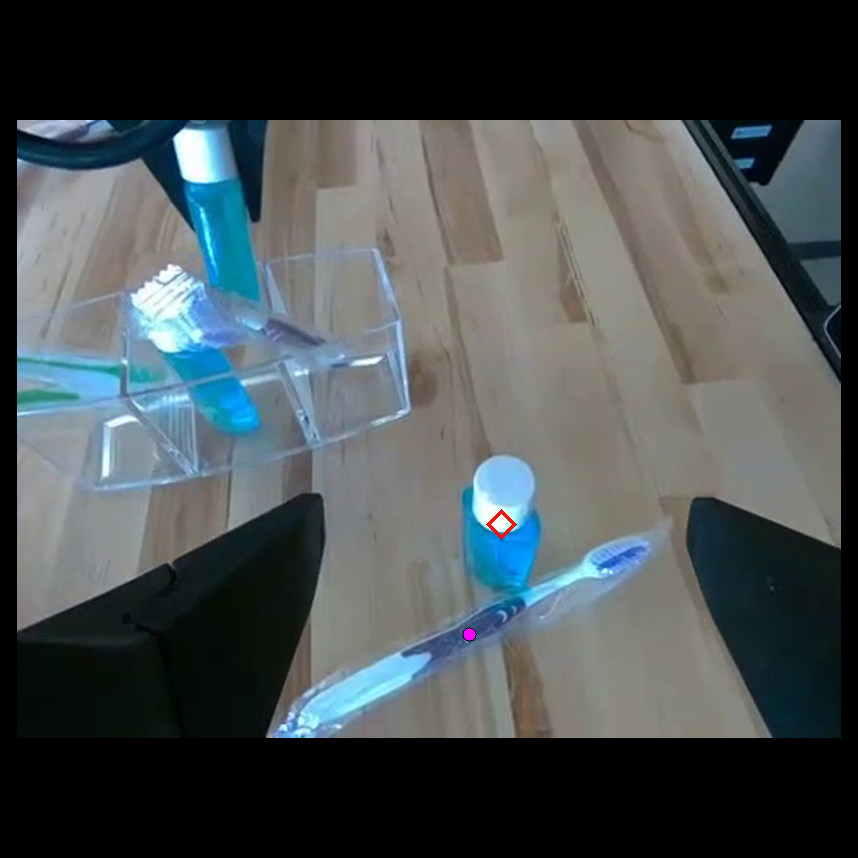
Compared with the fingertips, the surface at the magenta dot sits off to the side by 0.4cm left.
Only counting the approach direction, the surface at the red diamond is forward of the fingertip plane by 9.2cm.
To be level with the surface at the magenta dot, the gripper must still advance 11.8cm.
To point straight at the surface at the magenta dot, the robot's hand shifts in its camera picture down.
